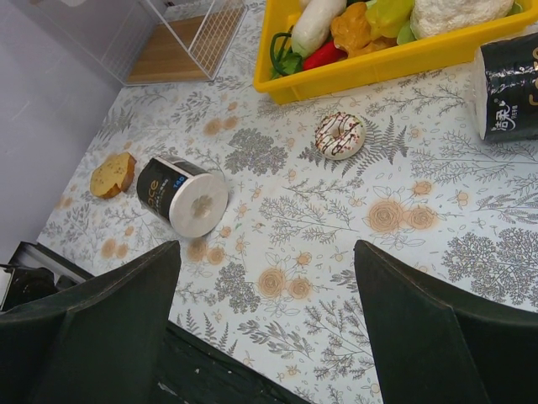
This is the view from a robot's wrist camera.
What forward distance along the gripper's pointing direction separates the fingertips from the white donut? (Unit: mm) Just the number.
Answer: 286
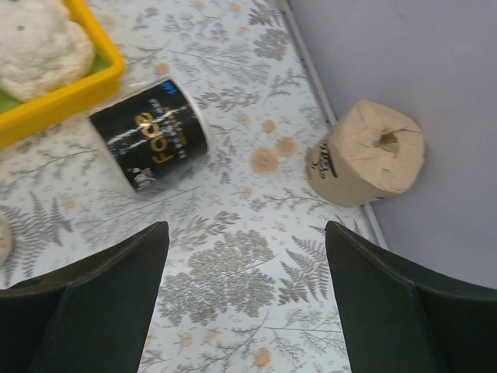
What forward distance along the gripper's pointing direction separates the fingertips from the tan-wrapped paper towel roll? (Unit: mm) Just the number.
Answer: 157
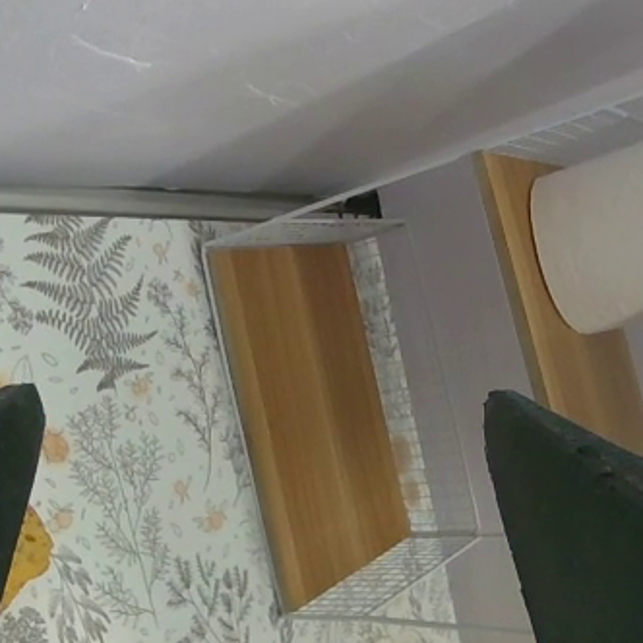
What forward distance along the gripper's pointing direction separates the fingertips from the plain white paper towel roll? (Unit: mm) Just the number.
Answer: 235
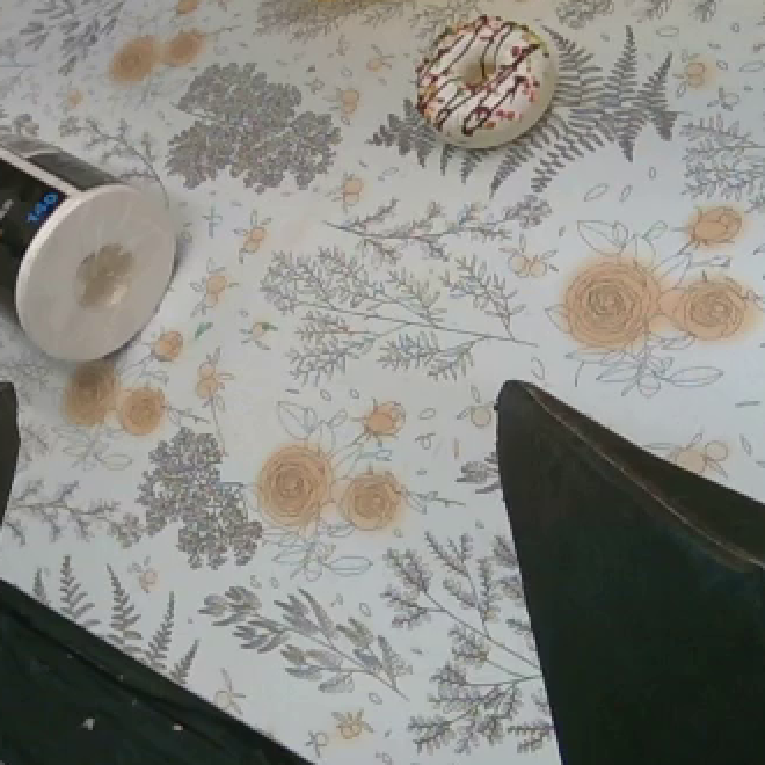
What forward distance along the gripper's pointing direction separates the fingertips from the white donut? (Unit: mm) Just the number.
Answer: 284
